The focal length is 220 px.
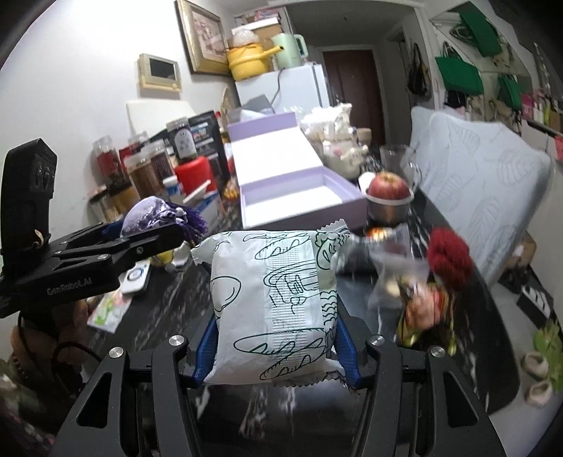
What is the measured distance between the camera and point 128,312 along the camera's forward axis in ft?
1.001

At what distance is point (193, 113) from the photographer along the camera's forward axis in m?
0.743

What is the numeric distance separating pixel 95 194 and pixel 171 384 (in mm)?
524

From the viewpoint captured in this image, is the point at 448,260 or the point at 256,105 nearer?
the point at 448,260

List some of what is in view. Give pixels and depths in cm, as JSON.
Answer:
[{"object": "white fridge", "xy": [282, 88], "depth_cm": 99.4}, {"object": "yellow pot", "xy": [246, 63], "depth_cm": 89.3}, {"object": "metal bowl", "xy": [388, 211], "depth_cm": 33.6}]

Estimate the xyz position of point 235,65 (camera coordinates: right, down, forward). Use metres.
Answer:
(-0.235, -0.982, 0.910)

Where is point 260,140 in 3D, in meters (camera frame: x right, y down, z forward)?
(-0.052, -0.306, 0.616)

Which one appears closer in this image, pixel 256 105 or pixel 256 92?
pixel 256 105

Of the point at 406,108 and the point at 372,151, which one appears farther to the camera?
the point at 406,108

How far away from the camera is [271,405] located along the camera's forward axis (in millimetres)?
167

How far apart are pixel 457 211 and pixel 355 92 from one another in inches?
148.10

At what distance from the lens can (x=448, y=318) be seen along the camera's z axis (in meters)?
0.151

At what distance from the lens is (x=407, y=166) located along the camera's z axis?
0.379 meters

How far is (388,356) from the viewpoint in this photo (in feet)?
0.206

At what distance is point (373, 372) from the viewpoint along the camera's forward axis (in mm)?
60

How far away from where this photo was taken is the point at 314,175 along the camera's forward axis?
538 millimetres

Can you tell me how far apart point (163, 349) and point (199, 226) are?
130 mm

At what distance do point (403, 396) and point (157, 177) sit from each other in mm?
545
